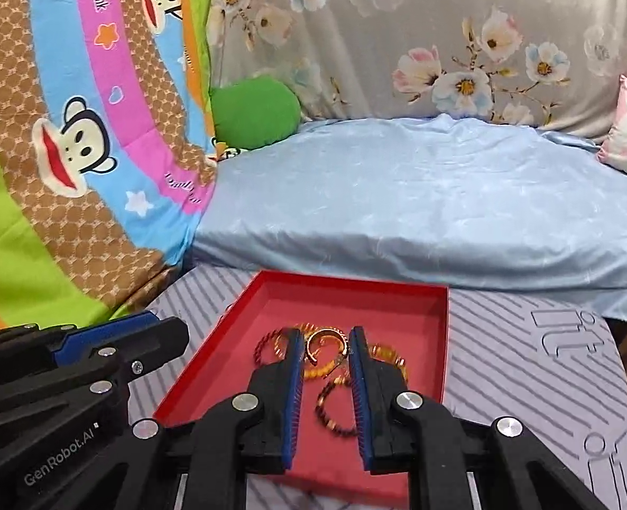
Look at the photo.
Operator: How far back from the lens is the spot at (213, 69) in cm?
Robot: roughly 101.7 cm
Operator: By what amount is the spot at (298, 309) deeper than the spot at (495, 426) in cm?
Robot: roughly 36.5 cm
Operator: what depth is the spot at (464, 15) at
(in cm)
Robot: roughly 77.5 cm
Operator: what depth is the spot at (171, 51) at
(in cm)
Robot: roughly 70.5 cm
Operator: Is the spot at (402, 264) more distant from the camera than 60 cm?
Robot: no
